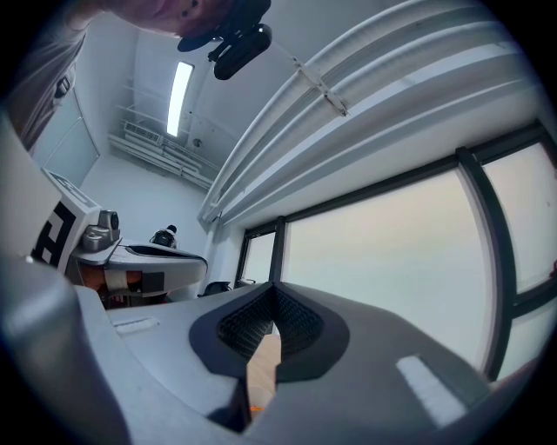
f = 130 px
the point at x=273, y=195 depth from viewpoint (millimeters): 1269
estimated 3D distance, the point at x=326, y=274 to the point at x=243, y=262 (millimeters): 1300
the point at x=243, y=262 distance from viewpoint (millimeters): 1836
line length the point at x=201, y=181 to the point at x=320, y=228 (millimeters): 2511
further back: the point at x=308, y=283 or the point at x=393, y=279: point at x=308, y=283
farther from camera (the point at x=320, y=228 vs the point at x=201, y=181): point at x=201, y=181
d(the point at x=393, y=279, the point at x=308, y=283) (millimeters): 621
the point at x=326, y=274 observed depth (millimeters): 898
